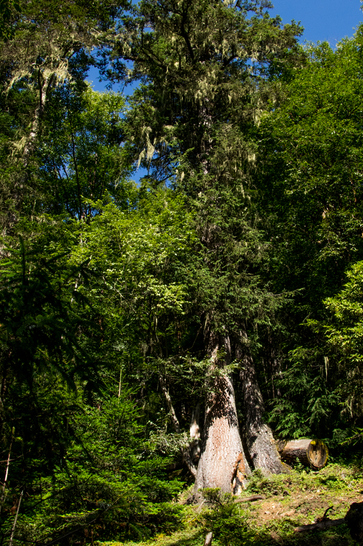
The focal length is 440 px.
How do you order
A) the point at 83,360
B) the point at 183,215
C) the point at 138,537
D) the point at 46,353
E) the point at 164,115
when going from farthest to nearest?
1. the point at 164,115
2. the point at 183,215
3. the point at 138,537
4. the point at 46,353
5. the point at 83,360

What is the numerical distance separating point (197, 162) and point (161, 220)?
11.2 feet

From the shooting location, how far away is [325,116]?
1439 cm

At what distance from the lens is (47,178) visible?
70.4ft

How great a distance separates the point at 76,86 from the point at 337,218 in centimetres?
1180

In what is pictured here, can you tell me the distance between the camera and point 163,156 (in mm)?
15974

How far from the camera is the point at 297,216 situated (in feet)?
47.3

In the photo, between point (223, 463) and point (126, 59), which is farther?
point (126, 59)

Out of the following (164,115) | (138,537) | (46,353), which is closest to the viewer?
(46,353)

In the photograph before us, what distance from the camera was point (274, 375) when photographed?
1439 cm

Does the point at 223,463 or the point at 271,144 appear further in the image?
the point at 271,144

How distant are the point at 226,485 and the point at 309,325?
513 centimetres

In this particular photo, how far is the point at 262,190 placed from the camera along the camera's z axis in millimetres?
17145

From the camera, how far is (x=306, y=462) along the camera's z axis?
11732 mm

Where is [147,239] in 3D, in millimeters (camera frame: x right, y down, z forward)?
(-901, -921, 11838)

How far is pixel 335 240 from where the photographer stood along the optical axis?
12731 mm

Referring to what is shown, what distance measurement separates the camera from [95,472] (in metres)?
6.96

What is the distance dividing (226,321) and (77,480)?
27.9 feet

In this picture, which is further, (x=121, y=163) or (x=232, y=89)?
(x=121, y=163)

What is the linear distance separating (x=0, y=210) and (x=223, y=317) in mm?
8326

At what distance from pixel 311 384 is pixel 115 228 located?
7.45 metres

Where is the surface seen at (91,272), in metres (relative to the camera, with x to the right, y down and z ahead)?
(-0.61, -0.01, 3.04)

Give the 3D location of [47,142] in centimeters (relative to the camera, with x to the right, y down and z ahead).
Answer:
(-612, -603, 2056)
